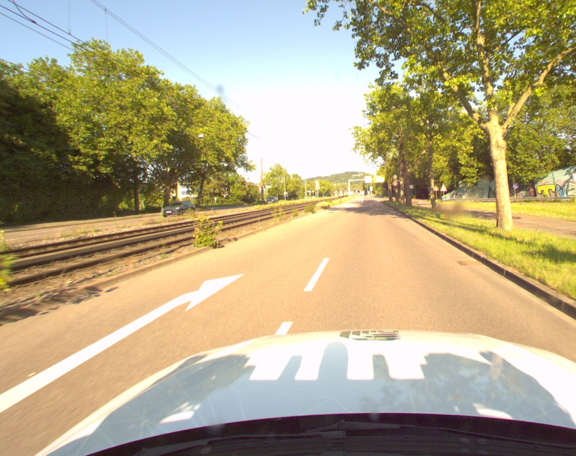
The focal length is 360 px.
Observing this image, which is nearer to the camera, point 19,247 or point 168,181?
point 19,247

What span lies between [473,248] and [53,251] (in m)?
12.2

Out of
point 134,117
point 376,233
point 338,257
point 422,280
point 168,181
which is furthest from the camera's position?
point 168,181

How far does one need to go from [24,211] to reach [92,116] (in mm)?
9862

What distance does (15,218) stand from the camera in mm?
33323

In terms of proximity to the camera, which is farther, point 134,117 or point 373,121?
point 134,117

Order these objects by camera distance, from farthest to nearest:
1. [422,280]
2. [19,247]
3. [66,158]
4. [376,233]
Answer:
1. [66,158]
2. [19,247]
3. [376,233]
4. [422,280]

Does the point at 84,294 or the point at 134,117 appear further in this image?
the point at 134,117

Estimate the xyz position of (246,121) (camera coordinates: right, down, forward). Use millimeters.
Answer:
(-6926, -19265, 67911)

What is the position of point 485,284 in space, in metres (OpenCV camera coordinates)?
(3.29, 0.95, 5.60)

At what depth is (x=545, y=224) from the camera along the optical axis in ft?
45.6

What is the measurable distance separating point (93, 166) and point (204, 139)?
14803 millimetres

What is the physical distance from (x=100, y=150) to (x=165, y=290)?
119ft

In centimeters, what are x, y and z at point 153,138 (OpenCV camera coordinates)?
(-1349, -942, 4122)

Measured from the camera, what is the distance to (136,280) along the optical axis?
755cm

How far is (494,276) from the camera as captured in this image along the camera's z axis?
606 centimetres

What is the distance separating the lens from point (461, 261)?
7611 millimetres

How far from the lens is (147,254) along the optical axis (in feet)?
37.9

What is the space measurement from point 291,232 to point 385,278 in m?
8.95

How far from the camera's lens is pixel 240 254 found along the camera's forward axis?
10.1 m

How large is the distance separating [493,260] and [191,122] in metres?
54.5

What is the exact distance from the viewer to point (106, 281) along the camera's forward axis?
7166mm

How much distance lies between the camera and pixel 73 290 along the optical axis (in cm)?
653
